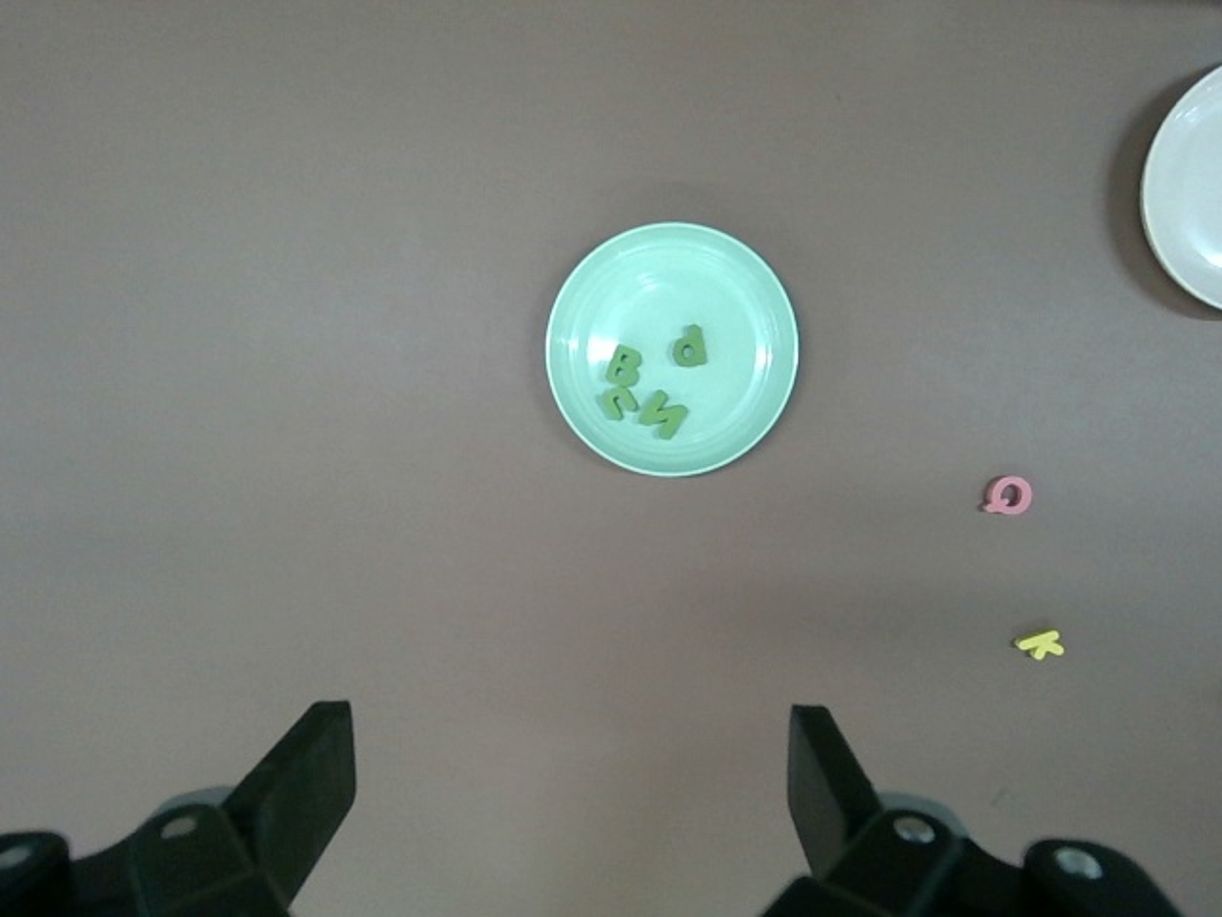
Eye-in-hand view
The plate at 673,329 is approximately 20cm in width.
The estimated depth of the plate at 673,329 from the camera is 61cm.
